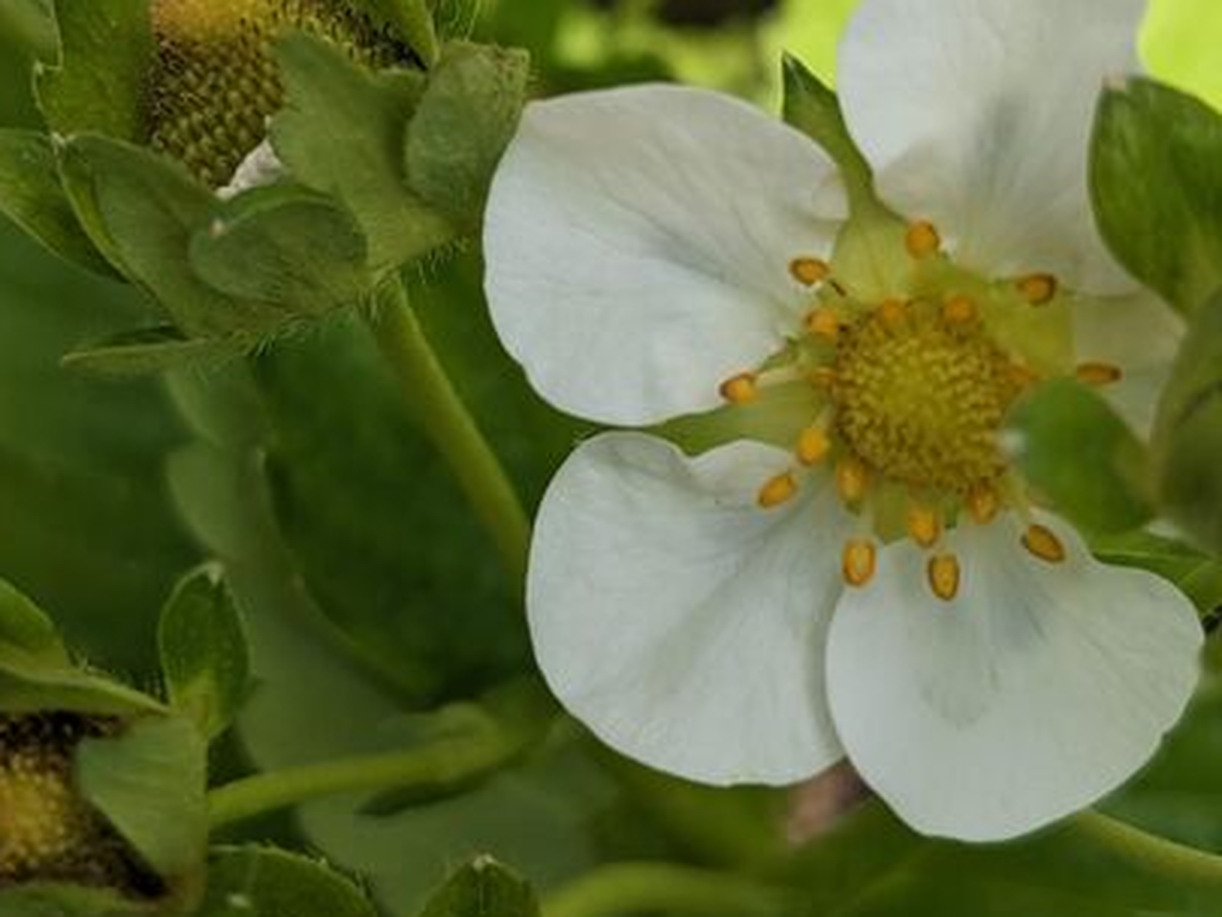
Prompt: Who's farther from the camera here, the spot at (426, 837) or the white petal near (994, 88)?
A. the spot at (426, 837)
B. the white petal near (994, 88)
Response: A. the spot at (426, 837)

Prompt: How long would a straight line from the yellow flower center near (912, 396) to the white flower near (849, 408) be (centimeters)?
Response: 0.2 cm

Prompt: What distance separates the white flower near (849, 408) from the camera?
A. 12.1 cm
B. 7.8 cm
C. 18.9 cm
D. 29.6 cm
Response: A. 12.1 cm

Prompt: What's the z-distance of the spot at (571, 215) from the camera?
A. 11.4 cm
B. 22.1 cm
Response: A. 11.4 cm

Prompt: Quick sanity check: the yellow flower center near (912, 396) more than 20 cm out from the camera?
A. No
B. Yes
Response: A. No

